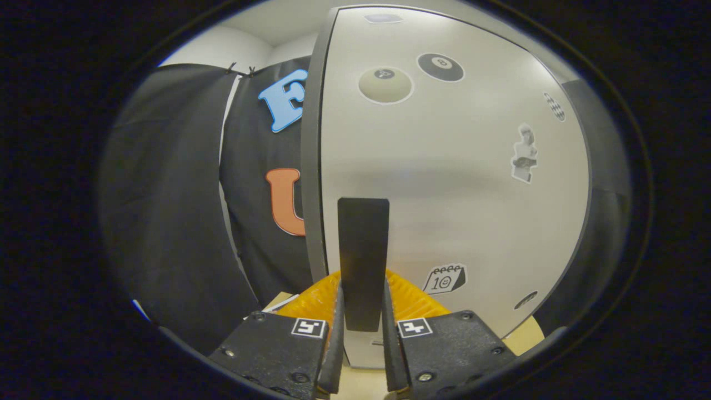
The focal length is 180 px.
The spot at (230,173) has a depth from the camera of 25.7 in.
The white shoe cabinet door at pixel (455,184) is at a depth of 5.4 in.
In this image, the depth of the spot at (345,174) is roughly 5.8 in.
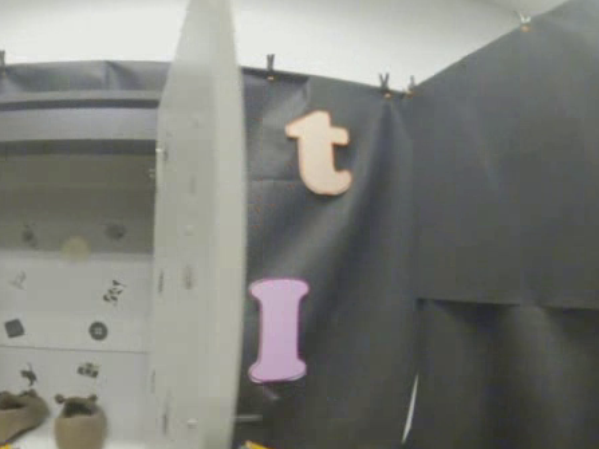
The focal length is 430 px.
The spot at (75,321) has a depth from the camera of 28.2 in.
The spot at (145,107) is at a depth of 22.4 in.
In this image, the depth of the spot at (375,381) is roughly 45.7 in.
